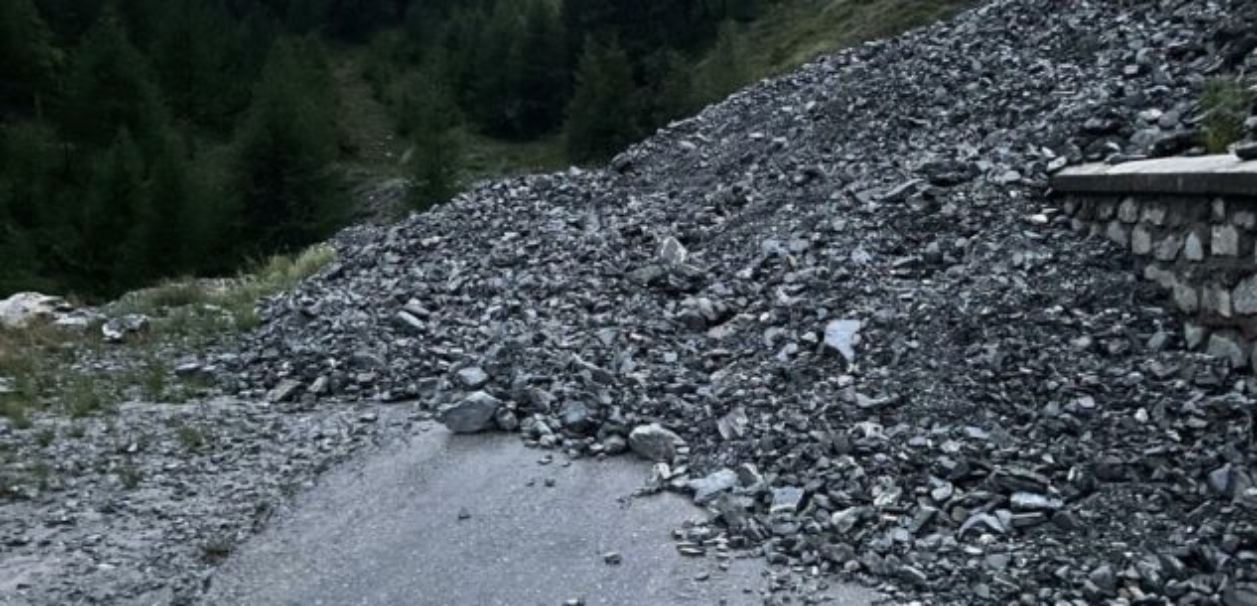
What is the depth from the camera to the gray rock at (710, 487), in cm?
654.7
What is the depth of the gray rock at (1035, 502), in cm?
555.5
